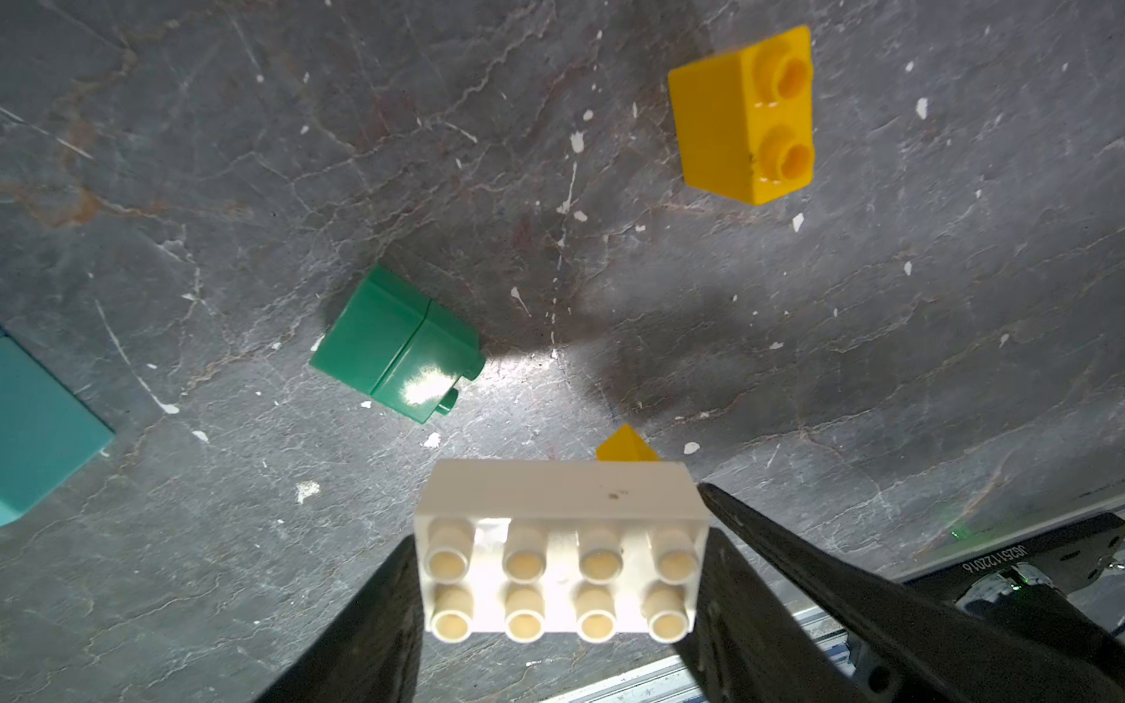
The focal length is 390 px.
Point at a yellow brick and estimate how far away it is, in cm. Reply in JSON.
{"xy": [740, 94], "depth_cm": 8.5}
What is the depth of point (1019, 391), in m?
0.203
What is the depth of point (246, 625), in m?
0.175
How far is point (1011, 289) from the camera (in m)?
0.172
